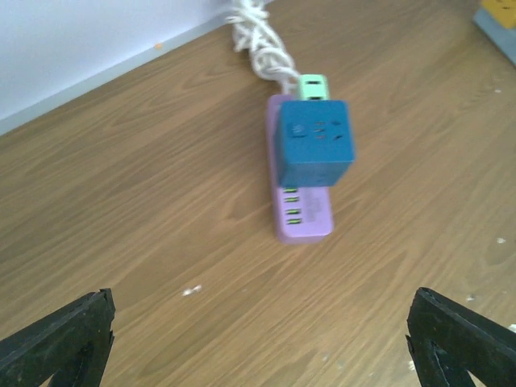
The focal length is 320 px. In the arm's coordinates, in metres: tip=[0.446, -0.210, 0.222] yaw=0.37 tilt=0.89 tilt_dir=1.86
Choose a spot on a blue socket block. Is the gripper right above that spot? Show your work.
Blue socket block: at (314, 148)
Going straight down, the gripper lands at: (237, 333)
Gap right in the image ≈ 0.058 m
Gap up in the image ≈ 0.134 m
Image right, in the arm's axes = (cos(yaw), sin(yaw)) = (cos(0.37), sin(0.37)) = (0.932, 0.362)
Image up, in the arm's axes = (-sin(yaw), cos(yaw)) = (-0.362, 0.932)
Move = gap right × image right + gap up × image up = 0.058 × (0.932, 0.362) + 0.134 × (-0.362, 0.932) = (0.006, 0.146) m
Target = tip + move = (0.446, -0.210) + (0.006, 0.146) = (0.452, -0.064) m
Distance to move = √(0.006² + 0.146²) = 0.146 m
Lined up (within 0.02 m)? 0.146 ≥ 0.02, so no
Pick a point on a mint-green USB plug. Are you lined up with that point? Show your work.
Mint-green USB plug: at (312, 85)
Going straight down, the gripper lands at: (237, 333)
Gap right in the image ≈ 0.065 m
Gap up in the image ≈ 0.212 m
Image right, in the arm's axes = (cos(yaw), sin(yaw)) = (cos(0.37), sin(0.37)) = (0.932, 0.362)
Image up, in the arm's axes = (-sin(yaw), cos(yaw)) = (-0.362, 0.932)
Move = gap right × image right + gap up × image up = 0.065 × (0.932, 0.362) + 0.212 × (-0.362, 0.932) = (-0.016, 0.221) m
Target = tip + move = (0.446, -0.210) + (-0.016, 0.221) = (0.430, 0.011) m
Distance to move = √((-0.016)² + 0.221²) = 0.222 m
Lined up (within 0.02 m)? 0.222 ≥ 0.02, so no
